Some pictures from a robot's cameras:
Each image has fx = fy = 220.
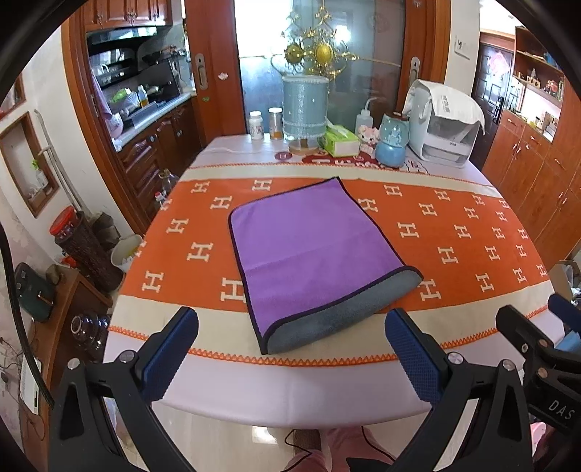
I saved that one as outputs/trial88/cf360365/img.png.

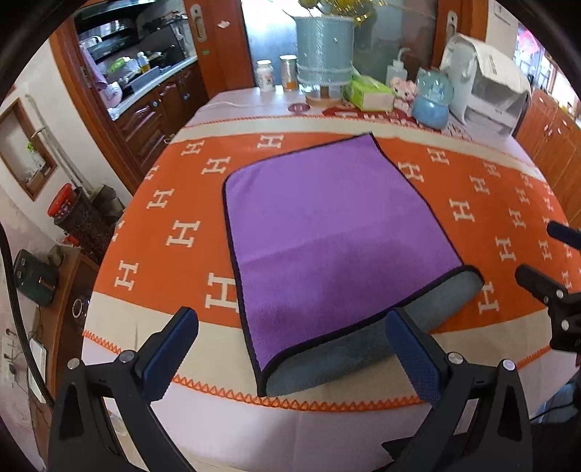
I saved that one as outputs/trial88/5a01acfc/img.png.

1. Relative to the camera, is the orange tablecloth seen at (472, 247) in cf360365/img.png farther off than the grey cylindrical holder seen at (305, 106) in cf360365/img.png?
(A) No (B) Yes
(A)
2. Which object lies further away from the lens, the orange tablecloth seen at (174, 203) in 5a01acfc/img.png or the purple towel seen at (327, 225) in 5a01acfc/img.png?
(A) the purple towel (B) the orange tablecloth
(B)
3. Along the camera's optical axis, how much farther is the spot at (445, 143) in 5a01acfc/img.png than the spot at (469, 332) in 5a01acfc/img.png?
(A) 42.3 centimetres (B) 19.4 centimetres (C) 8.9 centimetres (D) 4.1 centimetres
(B)
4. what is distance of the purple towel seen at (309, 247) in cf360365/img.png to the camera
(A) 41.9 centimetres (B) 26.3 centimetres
(A)
